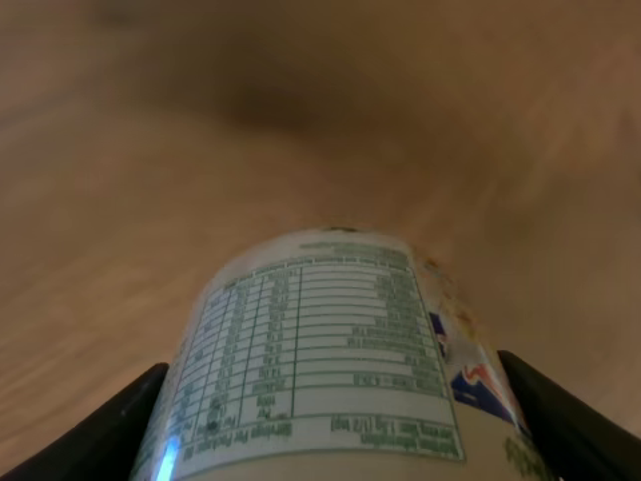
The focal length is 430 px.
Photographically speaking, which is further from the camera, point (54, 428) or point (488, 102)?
point (488, 102)

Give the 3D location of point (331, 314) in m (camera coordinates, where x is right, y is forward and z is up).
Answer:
(0.002, 0.071, -0.012)

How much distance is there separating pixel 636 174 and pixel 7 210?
44.7 centimetres

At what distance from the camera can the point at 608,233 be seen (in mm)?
313

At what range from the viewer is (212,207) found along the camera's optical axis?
0.977ft

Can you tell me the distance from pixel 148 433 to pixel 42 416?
26.9cm

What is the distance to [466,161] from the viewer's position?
31.1 centimetres

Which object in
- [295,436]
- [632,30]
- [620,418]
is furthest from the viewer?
[632,30]

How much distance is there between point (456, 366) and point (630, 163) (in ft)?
1.10

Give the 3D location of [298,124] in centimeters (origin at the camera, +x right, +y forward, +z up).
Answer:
(-1.5, 30.6, 8.1)

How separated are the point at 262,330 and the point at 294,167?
241mm

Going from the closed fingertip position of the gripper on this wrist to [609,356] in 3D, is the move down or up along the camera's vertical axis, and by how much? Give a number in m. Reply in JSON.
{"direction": "down", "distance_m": 0.049}

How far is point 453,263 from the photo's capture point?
1.002 ft

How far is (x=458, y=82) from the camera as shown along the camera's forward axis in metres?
0.32

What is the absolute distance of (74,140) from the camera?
0.29 metres

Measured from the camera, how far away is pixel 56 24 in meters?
0.30

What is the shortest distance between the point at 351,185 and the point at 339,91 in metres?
0.07

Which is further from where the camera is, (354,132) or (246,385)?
(354,132)

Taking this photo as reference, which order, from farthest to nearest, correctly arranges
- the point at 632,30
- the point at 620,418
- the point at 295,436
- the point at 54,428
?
the point at 632,30 > the point at 620,418 > the point at 54,428 > the point at 295,436

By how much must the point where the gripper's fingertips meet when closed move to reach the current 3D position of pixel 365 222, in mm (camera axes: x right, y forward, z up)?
(30, 209, 47)

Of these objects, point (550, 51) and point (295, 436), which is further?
point (550, 51)

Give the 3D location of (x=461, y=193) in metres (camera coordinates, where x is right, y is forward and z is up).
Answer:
(0.101, 0.309, 0.034)

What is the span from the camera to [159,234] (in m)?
0.29

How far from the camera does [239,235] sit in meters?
0.30

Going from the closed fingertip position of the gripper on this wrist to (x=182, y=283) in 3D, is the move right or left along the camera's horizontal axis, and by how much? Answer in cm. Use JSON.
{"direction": "left", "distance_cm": 9.4}

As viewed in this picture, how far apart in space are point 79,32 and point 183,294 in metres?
0.20

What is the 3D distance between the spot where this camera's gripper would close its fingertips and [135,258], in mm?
235
